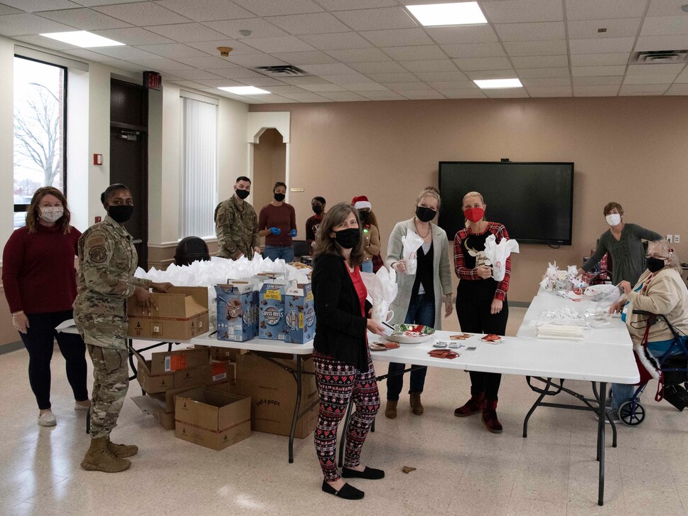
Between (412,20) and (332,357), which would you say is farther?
(412,20)

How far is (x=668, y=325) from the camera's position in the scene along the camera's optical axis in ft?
13.2

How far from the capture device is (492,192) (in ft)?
29.4

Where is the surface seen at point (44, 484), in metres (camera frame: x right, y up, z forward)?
(-1.52, -1.15, 3.37)

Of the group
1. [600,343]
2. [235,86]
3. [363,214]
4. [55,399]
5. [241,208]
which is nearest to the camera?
[600,343]

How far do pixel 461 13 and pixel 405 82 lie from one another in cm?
291

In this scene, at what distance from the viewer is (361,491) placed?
326 cm

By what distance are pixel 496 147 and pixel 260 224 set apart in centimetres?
344

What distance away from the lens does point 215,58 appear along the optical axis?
6.73m

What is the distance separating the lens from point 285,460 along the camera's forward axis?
3689 millimetres

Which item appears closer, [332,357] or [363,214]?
[332,357]

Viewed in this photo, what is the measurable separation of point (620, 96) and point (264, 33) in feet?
16.4

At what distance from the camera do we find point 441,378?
5364 mm

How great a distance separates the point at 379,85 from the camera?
8.05 m

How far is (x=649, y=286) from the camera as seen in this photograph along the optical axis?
161 inches

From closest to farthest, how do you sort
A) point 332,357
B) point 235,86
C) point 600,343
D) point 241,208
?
point 332,357, point 600,343, point 241,208, point 235,86

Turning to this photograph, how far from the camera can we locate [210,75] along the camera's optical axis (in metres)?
7.71

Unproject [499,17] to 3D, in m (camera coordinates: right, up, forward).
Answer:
(1.16, 1.80, 4.90)

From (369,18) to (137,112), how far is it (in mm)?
4041

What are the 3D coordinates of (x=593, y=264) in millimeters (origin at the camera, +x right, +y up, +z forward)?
(2189, -59, 5733)

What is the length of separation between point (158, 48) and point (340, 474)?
15.2 feet

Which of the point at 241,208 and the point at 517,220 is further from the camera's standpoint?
the point at 517,220

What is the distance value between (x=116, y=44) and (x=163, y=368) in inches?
138
